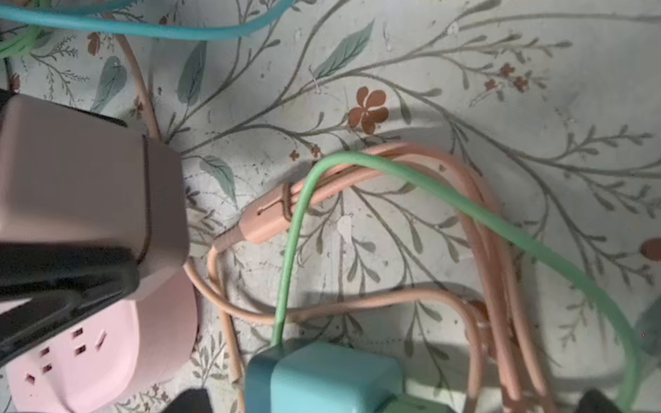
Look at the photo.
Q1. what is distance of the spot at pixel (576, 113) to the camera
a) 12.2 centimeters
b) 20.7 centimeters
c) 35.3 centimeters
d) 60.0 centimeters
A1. a

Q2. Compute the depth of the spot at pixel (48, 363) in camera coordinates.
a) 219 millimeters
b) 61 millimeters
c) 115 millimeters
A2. a

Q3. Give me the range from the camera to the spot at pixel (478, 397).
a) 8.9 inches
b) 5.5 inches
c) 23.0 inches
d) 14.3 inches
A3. b

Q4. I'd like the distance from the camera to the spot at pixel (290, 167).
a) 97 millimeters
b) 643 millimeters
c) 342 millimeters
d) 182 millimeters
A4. d

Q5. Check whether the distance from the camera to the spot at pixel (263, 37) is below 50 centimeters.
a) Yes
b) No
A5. a

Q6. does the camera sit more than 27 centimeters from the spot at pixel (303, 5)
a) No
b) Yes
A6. a

